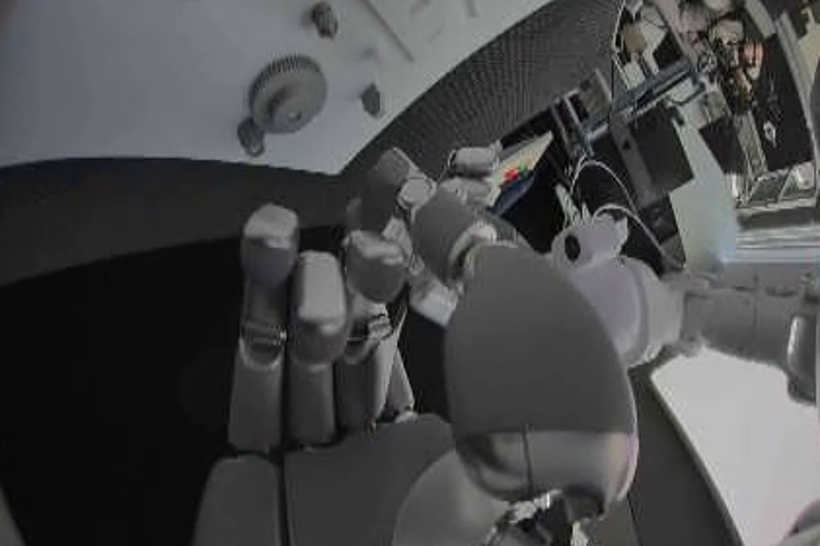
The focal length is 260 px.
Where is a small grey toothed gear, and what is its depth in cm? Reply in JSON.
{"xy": [287, 92], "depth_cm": 15.5}
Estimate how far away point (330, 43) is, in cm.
15.7
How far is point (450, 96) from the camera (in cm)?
32.3
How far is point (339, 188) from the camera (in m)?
0.399
